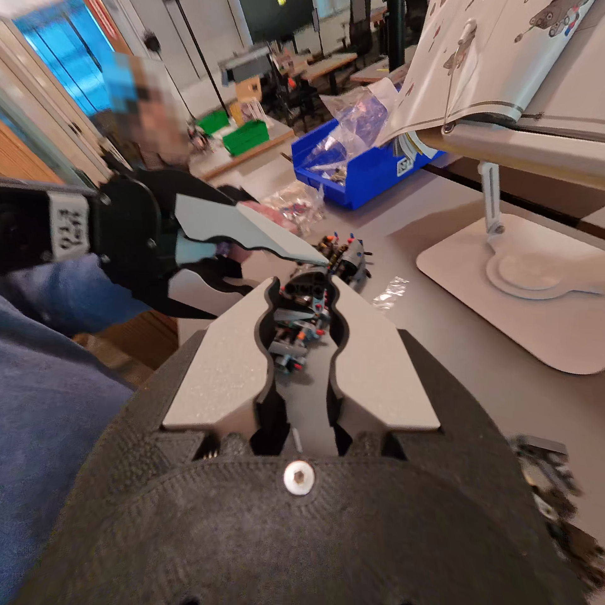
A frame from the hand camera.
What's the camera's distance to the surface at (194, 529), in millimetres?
43

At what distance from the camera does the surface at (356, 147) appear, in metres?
0.463

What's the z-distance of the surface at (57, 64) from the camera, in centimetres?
400.6

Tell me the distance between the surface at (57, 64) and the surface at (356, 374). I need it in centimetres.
669.4

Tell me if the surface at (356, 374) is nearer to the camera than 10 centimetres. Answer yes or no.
Yes

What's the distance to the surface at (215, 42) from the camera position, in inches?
194.5

